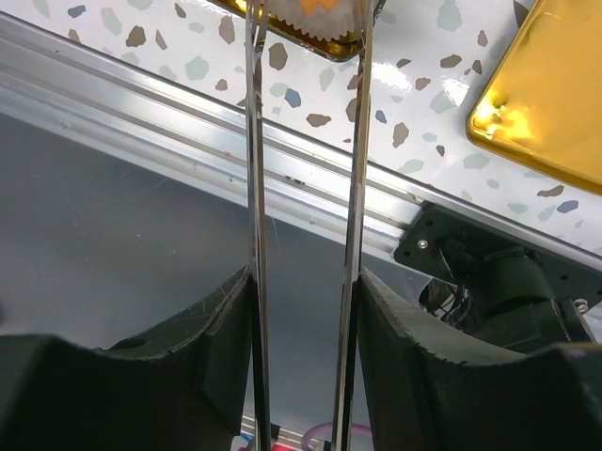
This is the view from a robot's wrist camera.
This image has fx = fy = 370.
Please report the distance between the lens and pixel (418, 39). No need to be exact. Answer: Pixel (418, 39) sits about 25 centimeters away.
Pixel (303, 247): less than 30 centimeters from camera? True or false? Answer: false
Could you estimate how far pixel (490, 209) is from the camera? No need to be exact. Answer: Close to 32 centimeters.
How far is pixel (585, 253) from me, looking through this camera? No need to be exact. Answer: The camera is 33 centimeters from pixel (585, 253).
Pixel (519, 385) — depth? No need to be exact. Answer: Around 4 centimeters.
